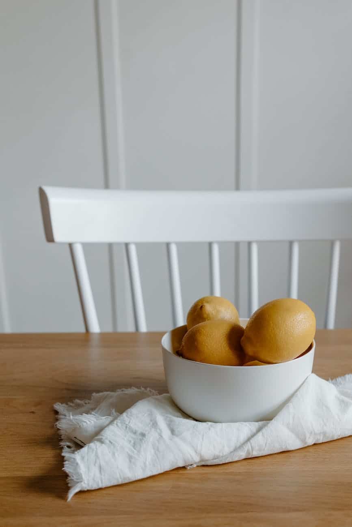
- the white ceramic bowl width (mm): 133
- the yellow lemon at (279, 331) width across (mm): 61
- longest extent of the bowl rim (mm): 157
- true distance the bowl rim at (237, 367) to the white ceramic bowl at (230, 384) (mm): 22
